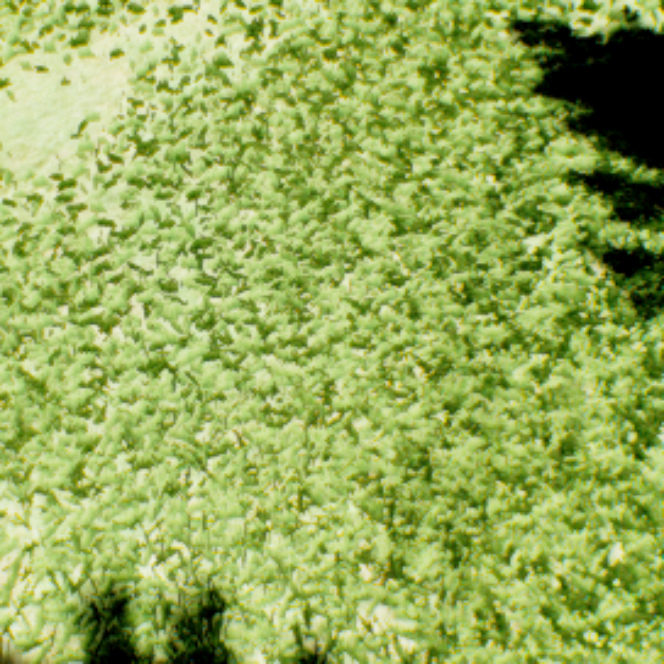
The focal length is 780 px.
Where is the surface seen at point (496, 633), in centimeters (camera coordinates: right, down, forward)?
(54, 104, 301)

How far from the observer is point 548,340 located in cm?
379

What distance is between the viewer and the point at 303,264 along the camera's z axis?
13.1ft

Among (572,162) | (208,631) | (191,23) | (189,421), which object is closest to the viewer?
(208,631)

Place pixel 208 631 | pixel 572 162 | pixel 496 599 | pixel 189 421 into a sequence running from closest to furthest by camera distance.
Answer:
pixel 208 631 → pixel 496 599 → pixel 189 421 → pixel 572 162

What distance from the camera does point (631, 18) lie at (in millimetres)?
5422

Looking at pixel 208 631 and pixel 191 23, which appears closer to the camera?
pixel 208 631

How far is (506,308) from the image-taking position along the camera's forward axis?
3.91 m

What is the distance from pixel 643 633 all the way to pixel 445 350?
1288mm

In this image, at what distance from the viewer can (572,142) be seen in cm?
472

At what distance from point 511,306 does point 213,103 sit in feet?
7.40

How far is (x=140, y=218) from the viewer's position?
13.6ft

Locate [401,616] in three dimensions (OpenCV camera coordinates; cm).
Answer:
(22, 102, 304)

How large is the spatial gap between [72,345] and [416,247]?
1798 millimetres

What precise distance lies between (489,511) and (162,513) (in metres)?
1.29

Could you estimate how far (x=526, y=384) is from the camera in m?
3.66

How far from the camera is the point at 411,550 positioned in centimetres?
316

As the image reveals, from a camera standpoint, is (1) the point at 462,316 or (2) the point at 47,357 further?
(1) the point at 462,316

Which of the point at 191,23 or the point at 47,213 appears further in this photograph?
the point at 191,23

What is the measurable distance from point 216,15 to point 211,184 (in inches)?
73.9

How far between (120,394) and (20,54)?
327 cm

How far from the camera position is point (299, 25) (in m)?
5.39

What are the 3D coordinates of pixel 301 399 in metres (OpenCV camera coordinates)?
(-0.16, 0.29, 3.55)
